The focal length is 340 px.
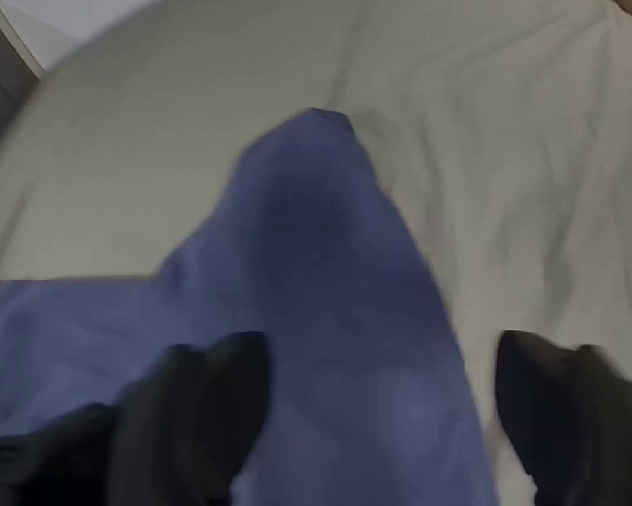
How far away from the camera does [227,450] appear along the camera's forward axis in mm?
79

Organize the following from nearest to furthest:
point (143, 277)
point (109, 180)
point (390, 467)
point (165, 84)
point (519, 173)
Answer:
point (390, 467) < point (519, 173) < point (143, 277) < point (109, 180) < point (165, 84)

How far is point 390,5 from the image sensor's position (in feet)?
1.084

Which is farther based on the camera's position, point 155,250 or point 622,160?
point 155,250

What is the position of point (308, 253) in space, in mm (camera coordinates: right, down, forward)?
(-5, 1, 226)

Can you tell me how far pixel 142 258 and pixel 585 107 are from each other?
0.390m

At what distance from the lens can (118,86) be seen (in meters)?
0.456

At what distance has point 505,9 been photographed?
273mm

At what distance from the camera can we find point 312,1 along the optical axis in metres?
0.387

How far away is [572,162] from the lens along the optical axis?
18.5cm

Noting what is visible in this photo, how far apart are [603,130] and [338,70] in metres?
0.248

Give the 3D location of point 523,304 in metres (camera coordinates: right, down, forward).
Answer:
(0.114, 0.034, 0.166)

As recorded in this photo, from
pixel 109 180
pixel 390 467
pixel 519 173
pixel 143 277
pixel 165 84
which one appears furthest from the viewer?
pixel 165 84

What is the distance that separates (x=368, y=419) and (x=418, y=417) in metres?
0.027

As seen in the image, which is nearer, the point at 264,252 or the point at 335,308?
the point at 335,308

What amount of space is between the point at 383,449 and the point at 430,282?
0.099m

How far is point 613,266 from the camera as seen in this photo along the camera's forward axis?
152 millimetres

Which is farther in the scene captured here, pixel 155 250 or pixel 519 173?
pixel 155 250

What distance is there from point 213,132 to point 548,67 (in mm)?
327

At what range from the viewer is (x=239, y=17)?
43.0 cm

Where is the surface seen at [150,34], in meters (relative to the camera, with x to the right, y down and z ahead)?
(-0.351, -0.405, 0.534)

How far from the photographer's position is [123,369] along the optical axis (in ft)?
0.808

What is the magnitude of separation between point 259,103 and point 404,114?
5.73 inches
